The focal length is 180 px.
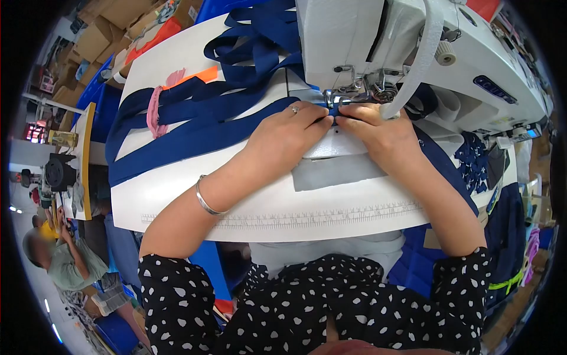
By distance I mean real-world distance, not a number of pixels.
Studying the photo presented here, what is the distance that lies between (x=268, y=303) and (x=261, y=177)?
0.179 m

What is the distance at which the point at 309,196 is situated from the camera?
0.262 meters

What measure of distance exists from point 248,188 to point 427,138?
0.295 metres

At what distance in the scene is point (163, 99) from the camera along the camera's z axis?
0.260 metres

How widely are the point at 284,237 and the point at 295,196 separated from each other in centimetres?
6.5

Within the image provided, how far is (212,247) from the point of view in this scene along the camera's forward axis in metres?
0.534

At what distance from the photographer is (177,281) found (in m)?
0.183

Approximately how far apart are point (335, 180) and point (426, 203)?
0.484 feet

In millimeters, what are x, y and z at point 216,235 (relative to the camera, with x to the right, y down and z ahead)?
(-119, 95, 277)

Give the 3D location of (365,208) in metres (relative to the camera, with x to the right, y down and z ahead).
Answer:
(0.118, 0.045, 0.251)

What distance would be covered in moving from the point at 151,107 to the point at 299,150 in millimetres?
285

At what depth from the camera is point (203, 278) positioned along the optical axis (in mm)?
232

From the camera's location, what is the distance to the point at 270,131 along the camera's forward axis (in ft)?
0.683

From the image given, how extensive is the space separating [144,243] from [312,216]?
276 millimetres

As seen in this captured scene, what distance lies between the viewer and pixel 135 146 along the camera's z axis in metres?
0.293

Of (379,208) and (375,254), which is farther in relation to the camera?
(375,254)

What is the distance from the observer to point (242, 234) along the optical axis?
273mm

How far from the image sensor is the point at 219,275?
523mm

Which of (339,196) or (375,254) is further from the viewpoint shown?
(375,254)

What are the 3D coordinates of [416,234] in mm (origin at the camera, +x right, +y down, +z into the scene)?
(535, 233, 579)
